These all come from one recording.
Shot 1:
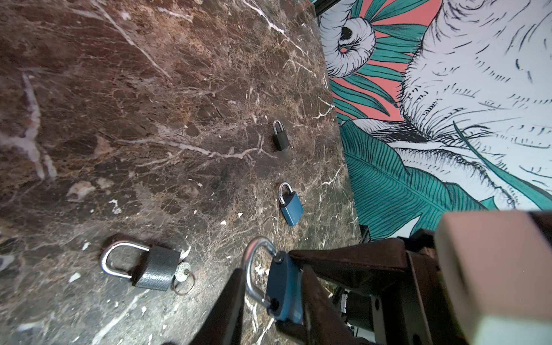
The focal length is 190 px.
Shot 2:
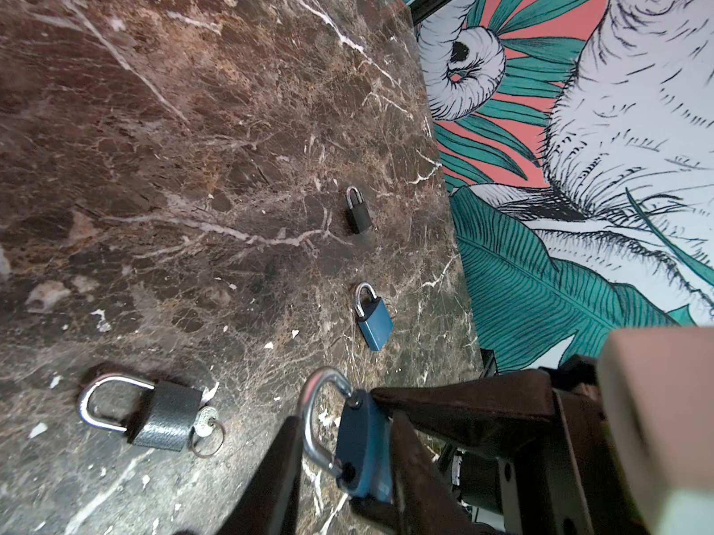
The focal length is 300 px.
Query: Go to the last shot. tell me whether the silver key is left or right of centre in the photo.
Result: left
